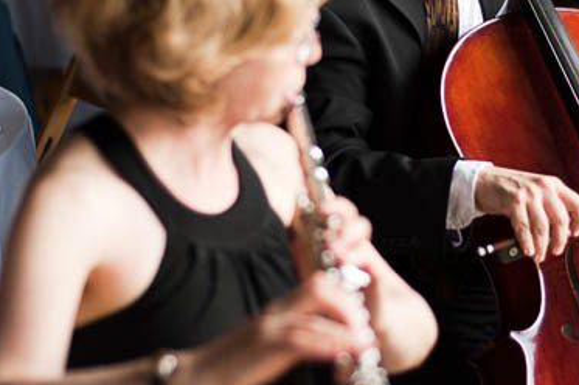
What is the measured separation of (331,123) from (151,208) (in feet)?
2.59

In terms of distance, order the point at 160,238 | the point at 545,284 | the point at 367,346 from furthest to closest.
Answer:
the point at 545,284, the point at 160,238, the point at 367,346

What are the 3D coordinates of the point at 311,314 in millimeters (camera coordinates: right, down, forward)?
(17, 90, 1016)

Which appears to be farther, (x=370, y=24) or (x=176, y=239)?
(x=370, y=24)

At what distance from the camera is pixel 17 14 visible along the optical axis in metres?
4.38

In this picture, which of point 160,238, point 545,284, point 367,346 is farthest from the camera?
point 545,284

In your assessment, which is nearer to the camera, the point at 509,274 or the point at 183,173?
the point at 183,173

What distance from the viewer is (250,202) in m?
1.36

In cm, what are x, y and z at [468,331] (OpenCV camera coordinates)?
(27, 21, 203)

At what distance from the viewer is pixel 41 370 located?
110cm

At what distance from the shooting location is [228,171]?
135cm

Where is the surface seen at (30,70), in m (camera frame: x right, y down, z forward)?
(-0.82, -0.39, 4.37)

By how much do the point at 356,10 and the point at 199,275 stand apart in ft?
2.75

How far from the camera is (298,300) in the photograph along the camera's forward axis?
1019 millimetres

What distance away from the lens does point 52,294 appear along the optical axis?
112cm

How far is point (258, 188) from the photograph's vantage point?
1384 mm

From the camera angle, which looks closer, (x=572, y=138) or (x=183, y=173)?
(x=183, y=173)

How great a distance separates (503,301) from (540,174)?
0.64ft

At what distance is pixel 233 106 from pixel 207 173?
13cm

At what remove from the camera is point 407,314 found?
1.27 metres

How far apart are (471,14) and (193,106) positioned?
102cm

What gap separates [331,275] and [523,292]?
769mm

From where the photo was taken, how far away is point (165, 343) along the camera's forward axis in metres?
1.28
